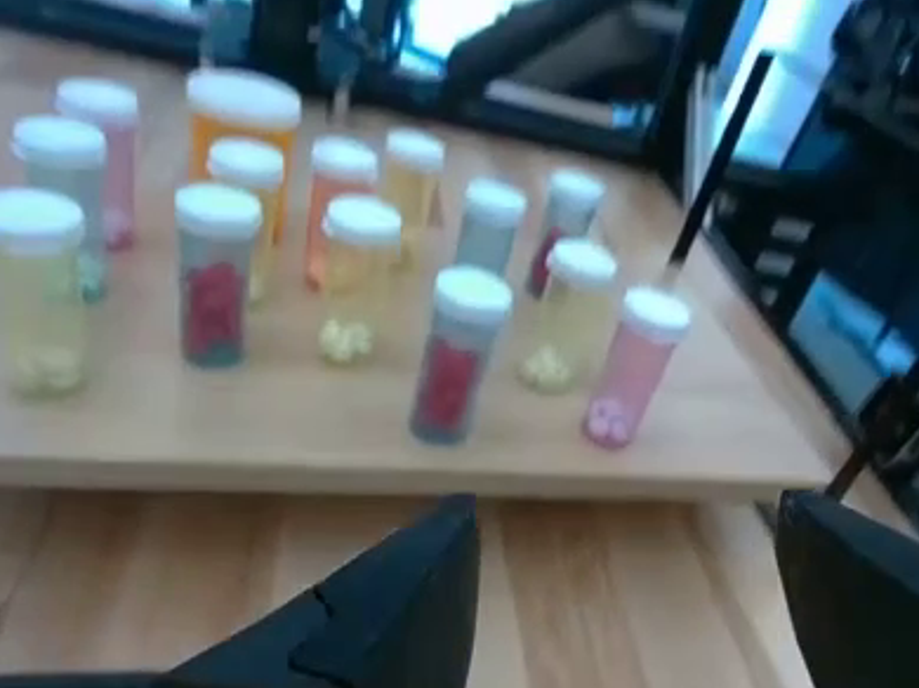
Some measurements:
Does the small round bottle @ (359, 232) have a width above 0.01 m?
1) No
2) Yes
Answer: 2
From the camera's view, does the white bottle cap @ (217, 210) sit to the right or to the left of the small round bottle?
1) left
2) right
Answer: 1
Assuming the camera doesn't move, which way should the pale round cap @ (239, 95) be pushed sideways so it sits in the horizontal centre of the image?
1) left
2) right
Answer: 2
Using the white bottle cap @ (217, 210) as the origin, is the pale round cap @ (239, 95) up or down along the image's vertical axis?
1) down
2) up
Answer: 2
